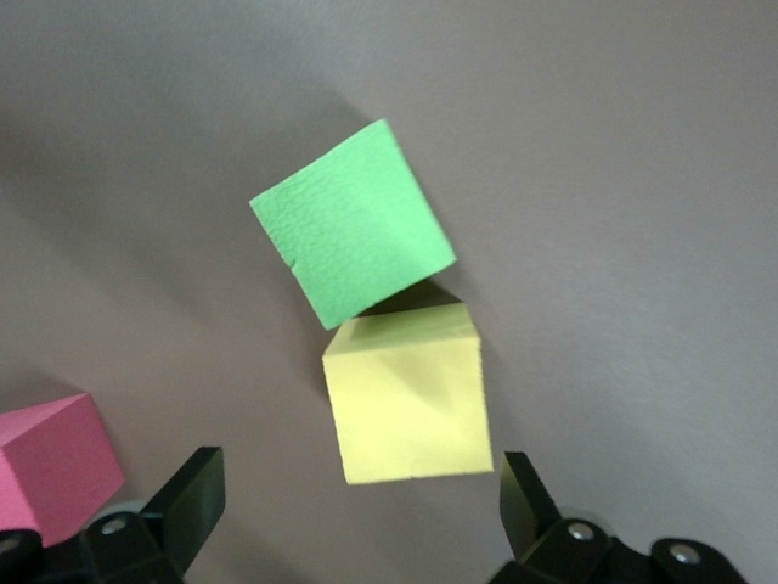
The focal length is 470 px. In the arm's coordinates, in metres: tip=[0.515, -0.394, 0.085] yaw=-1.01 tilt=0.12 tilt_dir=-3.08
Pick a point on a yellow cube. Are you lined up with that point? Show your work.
Yellow cube: pixel (409, 392)
Spot straight below the gripper: (372, 432)
Error right in the image ≈ 0.016 m
Error up in the image ≈ 0.017 m
Image right, in the arm's axes = (cos(yaw), sin(yaw)) = (cos(-1.01), sin(-1.01)) = (0.532, -0.847)
Image up, in the arm's axes = (-sin(yaw), cos(yaw)) = (0.847, 0.532)
Move = error right × image right + error up × image up = 0.016 × (0.532, -0.847) + 0.017 × (0.847, 0.532) = (0.023, -0.005) m
Target = tip + move = (0.515, -0.394) + (0.023, -0.005) = (0.538, -0.399) m
Length of the move = √(0.023² + (-0.005)²) = 0.024 m
Lined up (within 0.02 m)? 0.024 ≥ 0.02, so no
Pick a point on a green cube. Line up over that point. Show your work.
Green cube: pixel (353, 223)
Spot straight below the gripper: (372, 432)
Error right in the image ≈ -0.004 m
Error up in the image ≈ 0.085 m
Image right, in the arm's axes = (cos(yaw), sin(yaw)) = (cos(-1.01), sin(-1.01)) = (0.532, -0.847)
Image up, in the arm's axes = (-sin(yaw), cos(yaw)) = (0.847, 0.532)
Move = error right × image right + error up × image up = -0.004 × (0.532, -0.847) + 0.085 × (0.847, 0.532) = (0.070, 0.049) m
Target = tip + move = (0.515, -0.394) + (0.070, 0.049) = (0.585, -0.345) m
Length of the move = √(0.070² + 0.049²) = 0.085 m
Lined up before the move (within 0.02 m)? 0.085 ≥ 0.02, so no
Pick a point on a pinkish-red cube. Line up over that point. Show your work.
Pinkish-red cube: pixel (49, 461)
Spot straight below the gripper: (372, 432)
Error right in the image ≈ -0.166 m
Error up in the image ≈ -0.030 m
Image right, in the arm's axes = (cos(yaw), sin(yaw)) = (cos(-1.01), sin(-1.01)) = (0.532, -0.847)
Image up, in the arm's axes = (-sin(yaw), cos(yaw)) = (0.847, 0.532)
Move = error right × image right + error up × image up = -0.166 × (0.532, -0.847) + (-0.030) × (0.847, 0.532) = (-0.114, 0.125) m
Target = tip + move = (0.515, -0.394) + (-0.114, 0.125) = (0.401, -0.269) m
Length of the move = √((-0.114)² + 0.125²) = 0.169 m
Lined up before the move (within 0.02 m)? 0.169 ≥ 0.02, so no
